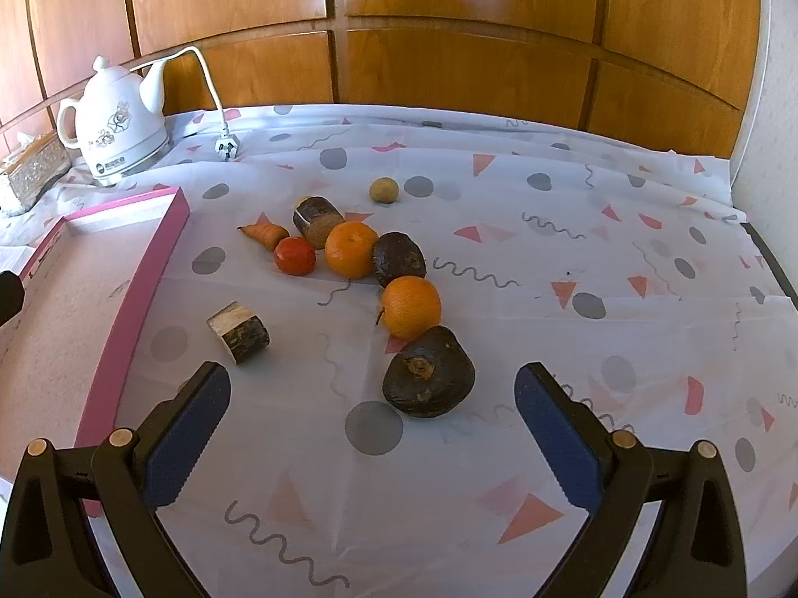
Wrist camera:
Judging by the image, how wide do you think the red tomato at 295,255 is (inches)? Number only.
1.2

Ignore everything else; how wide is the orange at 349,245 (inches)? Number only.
1.3

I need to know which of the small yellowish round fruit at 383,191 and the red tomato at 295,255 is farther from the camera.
small yellowish round fruit

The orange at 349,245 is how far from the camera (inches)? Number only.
9.4

